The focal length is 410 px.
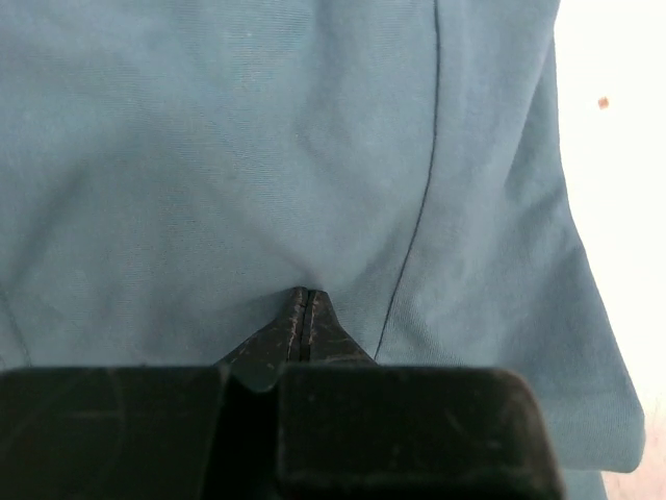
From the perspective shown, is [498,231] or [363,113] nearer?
[363,113]

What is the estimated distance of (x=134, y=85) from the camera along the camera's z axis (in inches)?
4.68

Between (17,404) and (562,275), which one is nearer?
(17,404)

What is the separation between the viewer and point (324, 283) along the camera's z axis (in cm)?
14.2

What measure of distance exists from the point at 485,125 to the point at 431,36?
0.035 meters

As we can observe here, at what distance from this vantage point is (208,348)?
0.140m

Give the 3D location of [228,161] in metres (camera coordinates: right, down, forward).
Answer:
(-0.030, -0.029, 0.127)

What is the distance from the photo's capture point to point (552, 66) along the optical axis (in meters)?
0.149

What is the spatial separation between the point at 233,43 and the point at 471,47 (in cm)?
7.9

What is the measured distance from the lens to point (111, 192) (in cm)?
12.4

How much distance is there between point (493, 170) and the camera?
0.147 metres

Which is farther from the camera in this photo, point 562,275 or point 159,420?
point 562,275

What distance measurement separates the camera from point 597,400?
166 millimetres

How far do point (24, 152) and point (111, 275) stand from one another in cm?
4.2

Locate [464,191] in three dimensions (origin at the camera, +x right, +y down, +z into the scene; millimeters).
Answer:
(49, -22, 144)

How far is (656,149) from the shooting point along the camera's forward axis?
7.21 inches

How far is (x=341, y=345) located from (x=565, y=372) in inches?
4.82

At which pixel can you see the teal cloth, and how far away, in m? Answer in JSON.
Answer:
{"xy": [260, 156], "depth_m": 0.129}
